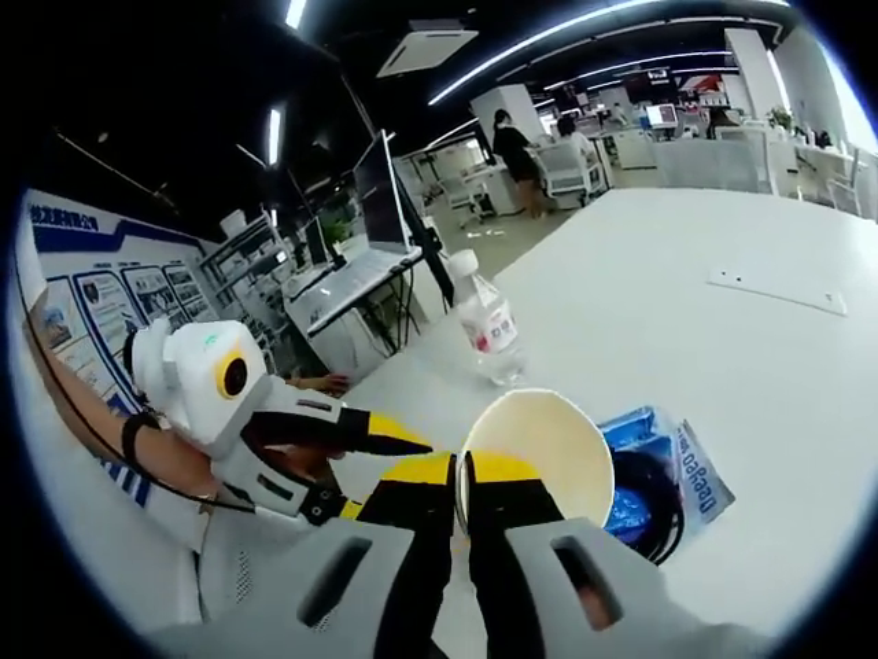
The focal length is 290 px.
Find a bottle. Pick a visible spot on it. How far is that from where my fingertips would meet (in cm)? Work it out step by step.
Where the fingertips would meet: at (476, 438), depth: about 12.8 cm
Bottle: at (483, 309), depth: about 30.4 cm
Forward = object depth - fingertip depth = 30.4 - 12.8 = 17.6 cm
Right of the fingertips: about 2.2 cm
Down from the fingertips: about -6.7 cm
Straight-line distance = sqrt(forward^2 + right^2 + down^2) = sqrt(17.6^2 + 2.2^2 + (-6.7)^2) = 19.0 cm
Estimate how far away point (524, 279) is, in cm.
58.3
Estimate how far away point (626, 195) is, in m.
0.79
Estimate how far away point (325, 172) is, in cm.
434.7
